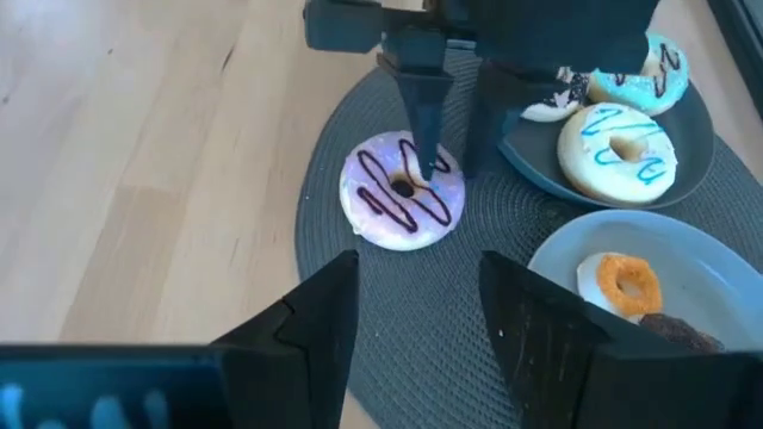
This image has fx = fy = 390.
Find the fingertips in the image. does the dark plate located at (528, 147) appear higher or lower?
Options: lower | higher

higher

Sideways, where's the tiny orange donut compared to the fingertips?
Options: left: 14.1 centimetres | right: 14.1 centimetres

right: 14.1 centimetres

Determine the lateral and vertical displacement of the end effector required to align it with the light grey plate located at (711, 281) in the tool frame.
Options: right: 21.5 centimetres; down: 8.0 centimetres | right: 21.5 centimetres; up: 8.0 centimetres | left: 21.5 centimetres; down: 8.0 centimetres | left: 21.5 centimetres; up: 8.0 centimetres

right: 21.5 centimetres; down: 8.0 centimetres

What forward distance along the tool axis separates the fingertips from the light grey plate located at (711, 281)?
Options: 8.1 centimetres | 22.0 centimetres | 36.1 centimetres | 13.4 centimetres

13.4 centimetres

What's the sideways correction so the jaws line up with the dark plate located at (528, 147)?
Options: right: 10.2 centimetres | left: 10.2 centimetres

right: 10.2 centimetres

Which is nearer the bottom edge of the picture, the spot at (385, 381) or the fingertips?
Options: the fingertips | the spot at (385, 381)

the spot at (385, 381)

